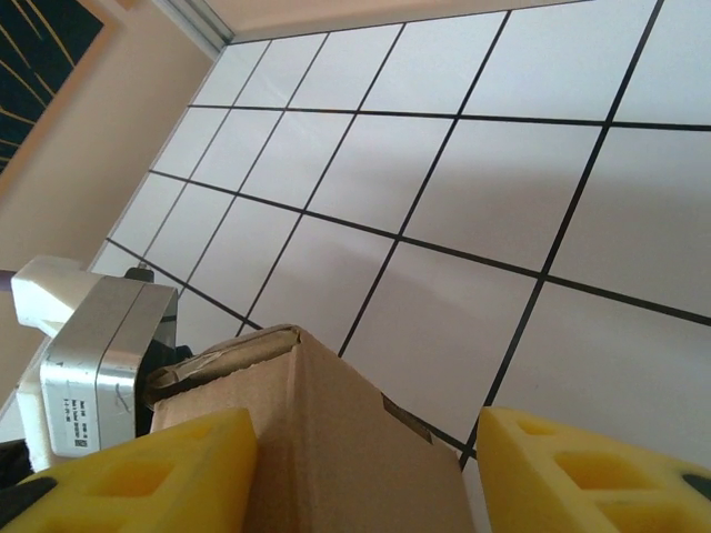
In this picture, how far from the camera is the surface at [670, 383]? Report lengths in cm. Depth: 19.0cm.
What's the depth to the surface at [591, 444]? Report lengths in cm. About 7.2cm from the camera.
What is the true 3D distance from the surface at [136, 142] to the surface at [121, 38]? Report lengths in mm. Around 130mm.
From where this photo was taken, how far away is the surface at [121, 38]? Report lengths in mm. I'd estimate 561mm.
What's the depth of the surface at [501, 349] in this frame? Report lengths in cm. I'd say 23.5cm.
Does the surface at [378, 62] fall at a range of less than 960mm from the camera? Yes.
